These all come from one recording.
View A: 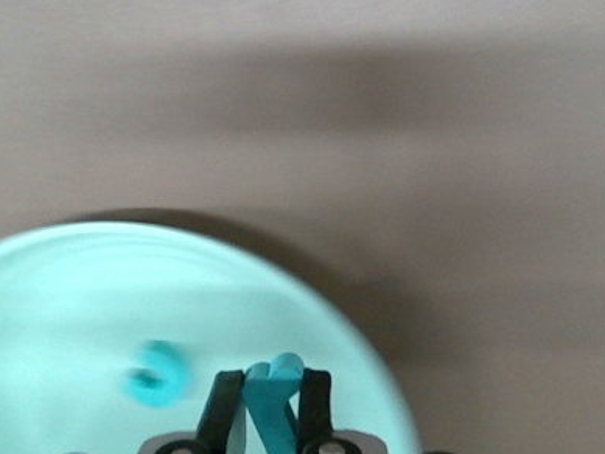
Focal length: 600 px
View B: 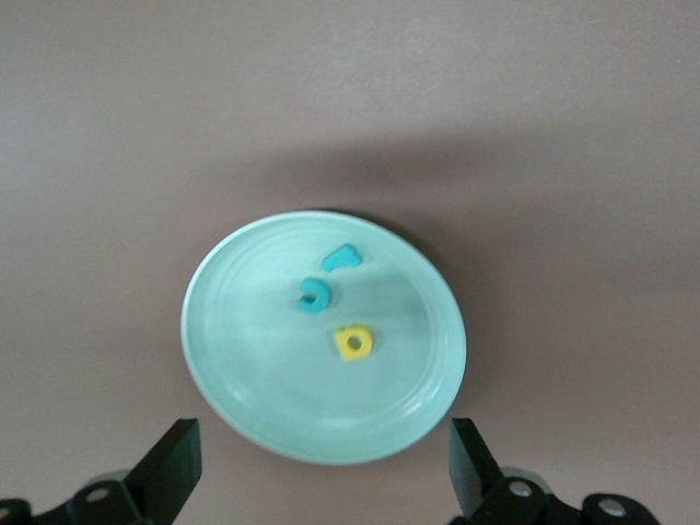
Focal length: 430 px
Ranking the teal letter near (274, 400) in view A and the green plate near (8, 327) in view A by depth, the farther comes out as the green plate.
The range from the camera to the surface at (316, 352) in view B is 31.4 cm.
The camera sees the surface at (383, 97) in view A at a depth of 19.6 cm.
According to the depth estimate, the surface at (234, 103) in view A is 20.1 cm from the camera.
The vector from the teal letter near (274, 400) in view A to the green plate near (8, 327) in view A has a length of 13.0 cm.
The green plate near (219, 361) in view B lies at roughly 31.2 cm from the camera.
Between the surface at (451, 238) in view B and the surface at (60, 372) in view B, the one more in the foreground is the surface at (451, 238) in view B.
